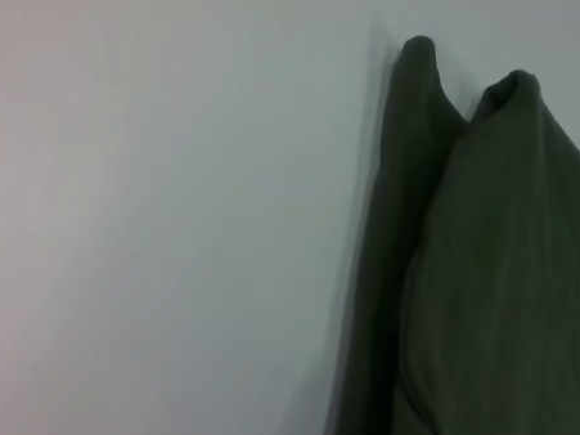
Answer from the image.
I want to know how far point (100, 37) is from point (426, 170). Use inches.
about 4.9 in
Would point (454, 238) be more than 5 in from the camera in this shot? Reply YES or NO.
YES
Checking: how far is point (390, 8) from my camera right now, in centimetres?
about 32.2 cm
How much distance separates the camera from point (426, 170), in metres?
about 0.279 m
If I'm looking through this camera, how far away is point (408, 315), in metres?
about 0.224 m
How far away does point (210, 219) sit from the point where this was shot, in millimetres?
about 205 mm
